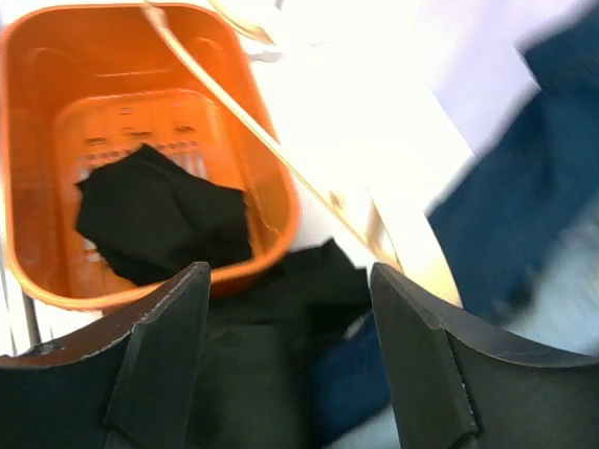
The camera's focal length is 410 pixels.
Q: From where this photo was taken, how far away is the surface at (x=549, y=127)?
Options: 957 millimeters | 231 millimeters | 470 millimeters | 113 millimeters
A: 231 millimeters
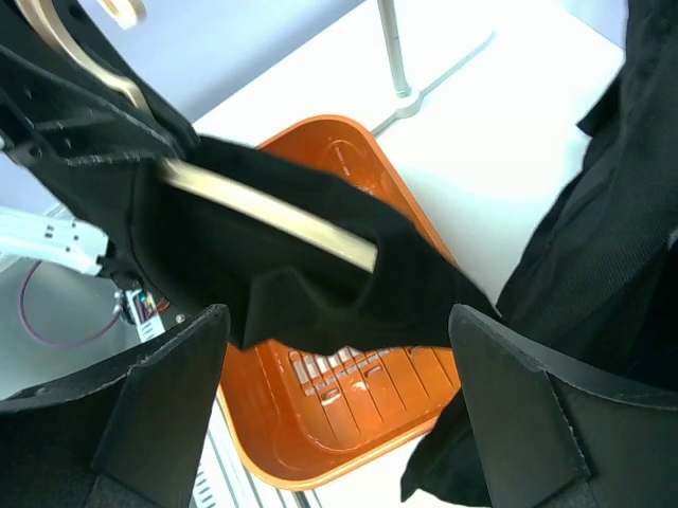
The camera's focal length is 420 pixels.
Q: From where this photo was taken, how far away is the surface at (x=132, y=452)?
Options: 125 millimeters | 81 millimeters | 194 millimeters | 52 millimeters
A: 81 millimeters
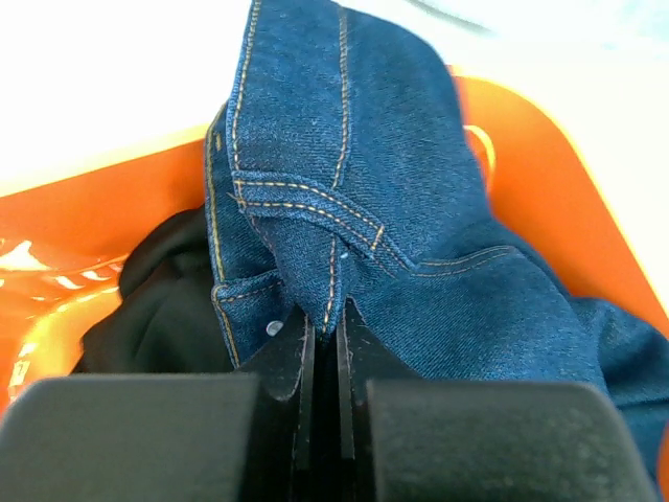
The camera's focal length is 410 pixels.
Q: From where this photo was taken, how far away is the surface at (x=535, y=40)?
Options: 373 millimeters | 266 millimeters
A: 373 millimeters
